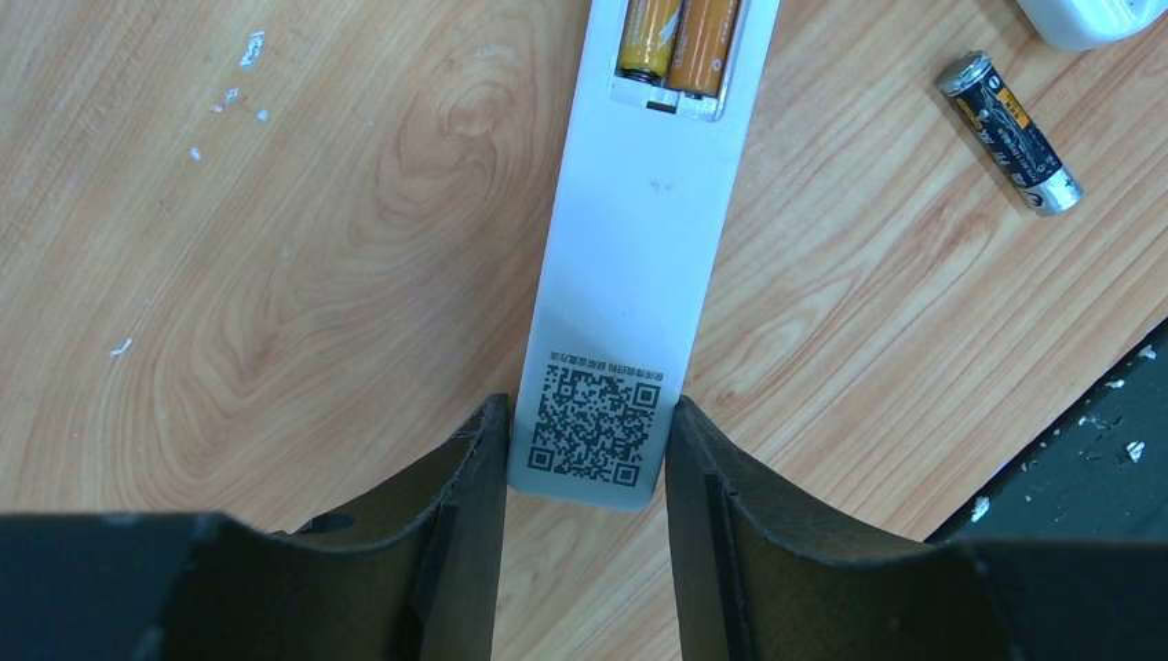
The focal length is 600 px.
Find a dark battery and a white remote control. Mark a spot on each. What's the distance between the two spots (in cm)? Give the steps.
Dark battery: pixel (1010, 130), depth ≈ 13.1 cm
White remote control: pixel (627, 262), depth ≈ 12.3 cm
Gap in the image plane ≈ 9.1 cm
Depth gap = 13.1 − 12.3 = 0.8 cm
Straight-line distance = √(gap in the image plane² + depth gap²) = √(9.1² + 0.8²) = 9.1 cm
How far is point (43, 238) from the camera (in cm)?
13.8
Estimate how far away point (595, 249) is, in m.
0.122
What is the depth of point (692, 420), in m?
0.122
